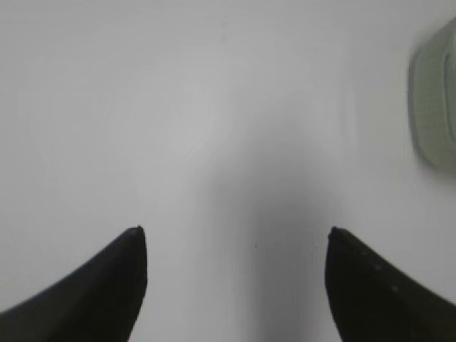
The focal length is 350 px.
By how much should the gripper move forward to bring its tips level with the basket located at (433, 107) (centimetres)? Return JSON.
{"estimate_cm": 21.9}

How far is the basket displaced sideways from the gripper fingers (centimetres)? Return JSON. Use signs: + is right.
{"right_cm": 18.4}

